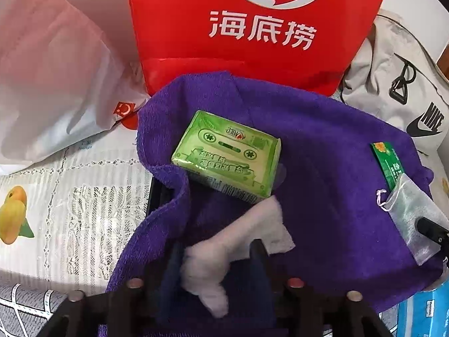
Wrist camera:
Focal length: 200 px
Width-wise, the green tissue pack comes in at eight centimetres.
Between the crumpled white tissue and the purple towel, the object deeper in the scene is the purple towel.
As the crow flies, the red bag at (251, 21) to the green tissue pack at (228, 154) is twelve centimetres.
